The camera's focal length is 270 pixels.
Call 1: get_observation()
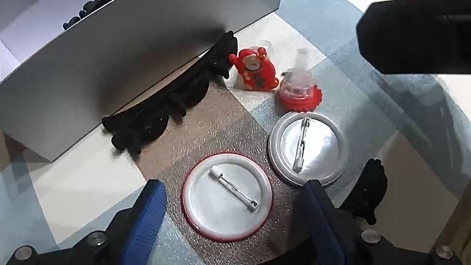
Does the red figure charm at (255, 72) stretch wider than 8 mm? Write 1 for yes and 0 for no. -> 1
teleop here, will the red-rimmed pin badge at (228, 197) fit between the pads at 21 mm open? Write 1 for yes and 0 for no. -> 0
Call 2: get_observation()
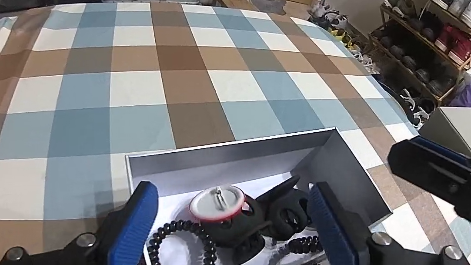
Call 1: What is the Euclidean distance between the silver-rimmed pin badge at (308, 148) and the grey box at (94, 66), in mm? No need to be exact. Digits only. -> 109
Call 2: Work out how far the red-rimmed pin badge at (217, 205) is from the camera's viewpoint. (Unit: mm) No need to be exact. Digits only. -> 186
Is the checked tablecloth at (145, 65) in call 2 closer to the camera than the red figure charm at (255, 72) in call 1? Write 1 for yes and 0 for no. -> 0
